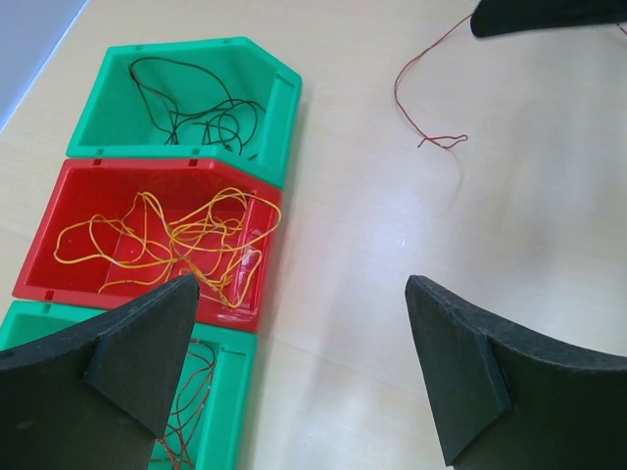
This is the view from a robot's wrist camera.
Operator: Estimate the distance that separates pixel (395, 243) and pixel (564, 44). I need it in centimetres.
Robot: 24.8 centimetres
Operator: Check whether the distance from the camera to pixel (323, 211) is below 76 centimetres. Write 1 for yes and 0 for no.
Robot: 1
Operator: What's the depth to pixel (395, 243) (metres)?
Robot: 0.320 metres
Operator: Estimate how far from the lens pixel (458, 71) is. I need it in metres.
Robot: 0.364 metres
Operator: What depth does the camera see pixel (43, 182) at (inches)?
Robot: 16.7 inches
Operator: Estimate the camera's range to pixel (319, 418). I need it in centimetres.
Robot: 28.6 centimetres
